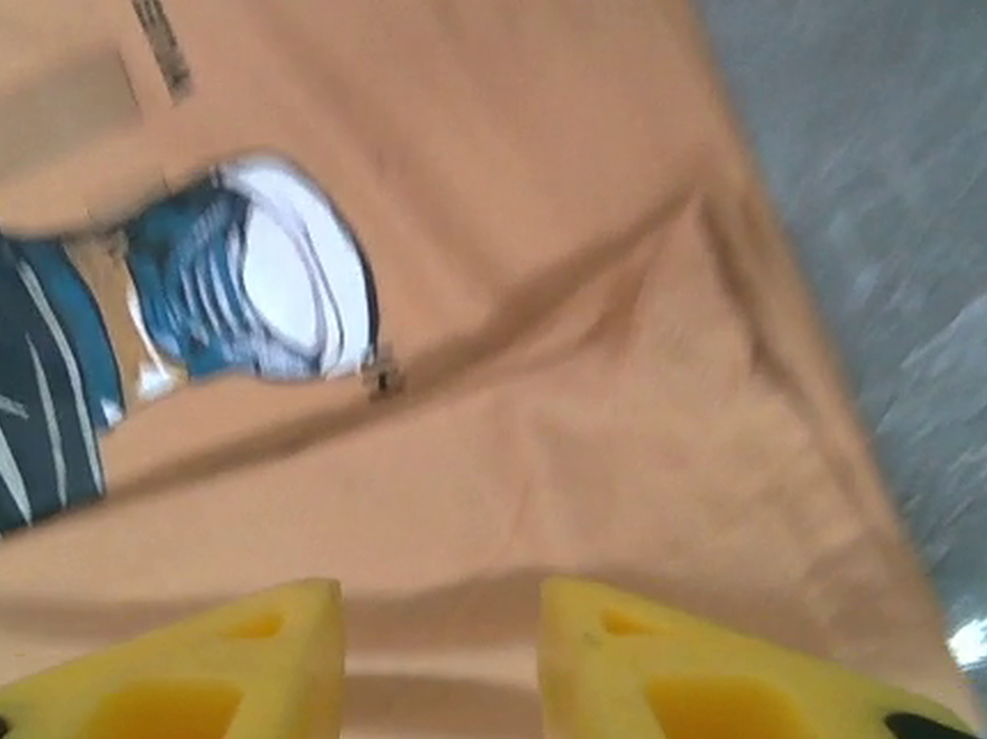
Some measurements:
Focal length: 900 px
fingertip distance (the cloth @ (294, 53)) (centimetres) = 13.1
